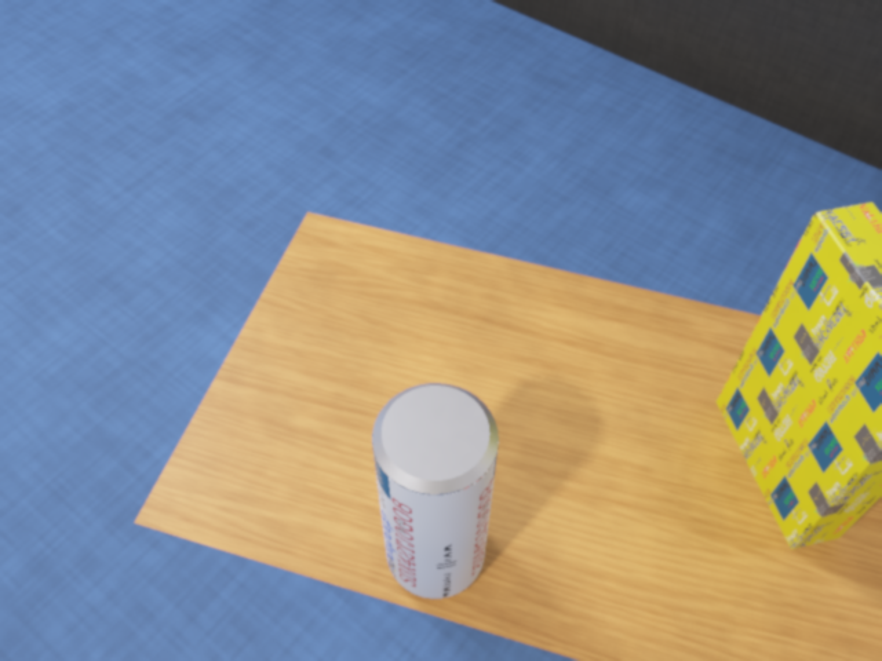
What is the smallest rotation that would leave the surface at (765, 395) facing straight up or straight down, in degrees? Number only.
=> 90
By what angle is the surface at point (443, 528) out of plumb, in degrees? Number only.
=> 0
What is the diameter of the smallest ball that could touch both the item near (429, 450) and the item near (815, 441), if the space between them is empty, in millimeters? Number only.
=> 163
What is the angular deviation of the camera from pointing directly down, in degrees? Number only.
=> 37
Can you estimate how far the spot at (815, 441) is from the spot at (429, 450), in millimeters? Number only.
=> 204
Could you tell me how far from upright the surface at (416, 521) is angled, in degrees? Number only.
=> 0
